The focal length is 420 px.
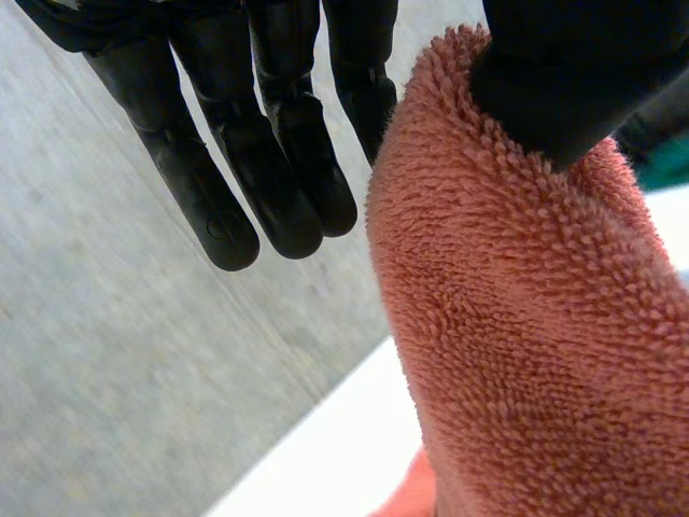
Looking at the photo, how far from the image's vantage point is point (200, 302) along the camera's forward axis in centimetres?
62.6

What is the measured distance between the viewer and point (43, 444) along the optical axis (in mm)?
527

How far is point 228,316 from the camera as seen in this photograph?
0.64 m

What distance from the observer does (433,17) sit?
0.89 meters

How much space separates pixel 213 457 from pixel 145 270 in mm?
285

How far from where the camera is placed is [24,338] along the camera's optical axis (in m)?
0.53

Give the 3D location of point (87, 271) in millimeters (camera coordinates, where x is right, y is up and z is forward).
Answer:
(-352, -13, 572)

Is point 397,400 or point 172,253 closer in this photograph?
point 397,400

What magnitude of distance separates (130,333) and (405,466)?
16.18 inches

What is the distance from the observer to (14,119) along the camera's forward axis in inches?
22.12

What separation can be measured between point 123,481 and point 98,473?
0.109 feet

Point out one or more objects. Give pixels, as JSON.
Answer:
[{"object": "towel", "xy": [517, 322]}]

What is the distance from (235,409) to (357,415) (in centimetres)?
19.3

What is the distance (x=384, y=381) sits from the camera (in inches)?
23.22

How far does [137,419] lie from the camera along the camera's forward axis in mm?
572

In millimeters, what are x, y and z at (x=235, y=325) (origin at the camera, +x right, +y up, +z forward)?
(-167, -97, 641)
